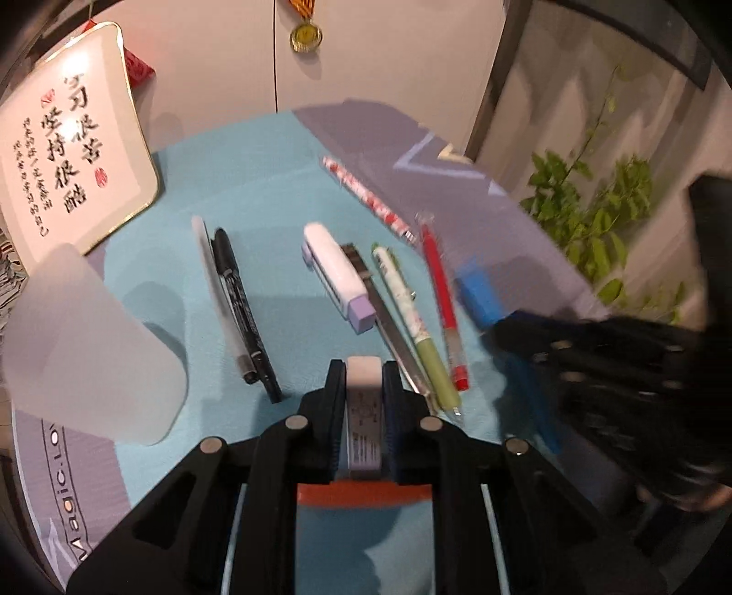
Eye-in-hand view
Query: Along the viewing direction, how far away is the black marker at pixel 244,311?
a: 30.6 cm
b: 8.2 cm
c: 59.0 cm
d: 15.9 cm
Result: d
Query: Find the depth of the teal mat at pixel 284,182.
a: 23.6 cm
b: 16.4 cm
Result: a
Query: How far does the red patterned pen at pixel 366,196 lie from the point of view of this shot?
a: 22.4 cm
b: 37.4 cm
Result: a
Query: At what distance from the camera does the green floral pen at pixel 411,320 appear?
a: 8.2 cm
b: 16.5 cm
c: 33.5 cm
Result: b
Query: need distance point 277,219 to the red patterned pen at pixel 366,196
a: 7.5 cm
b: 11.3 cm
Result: a
